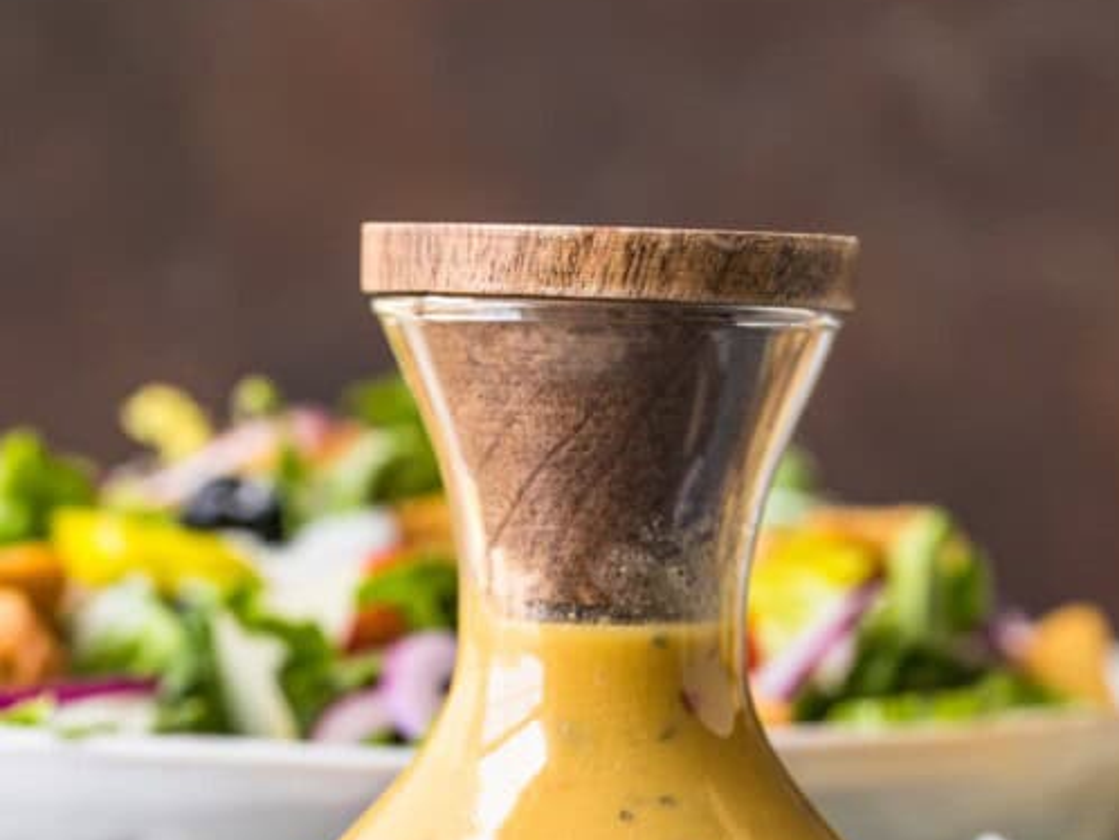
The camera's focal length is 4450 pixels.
**quick check: the red onion slice at column 814, row 645 or the wooden lid closer to cam?**
wooden lid

**What's the range from the camera to the yellow bell pepper piece at column 142, row 551 in centimeters? Roughly is fine. Leave out the unit.**
70

**depth of the spot at pixel column 704, row 362
Use centimeters. Roughly is fine. Leave out the unit.**
53

**What depth does the camera see the spot at pixel column 493, row 389 at in centimeters? Roughly is fine. Leave out the unit.**
54

**Give me the depth of the spot at pixel column 854, row 791. Use centimeters. Roughly is fine. Leave out the unit.**
64

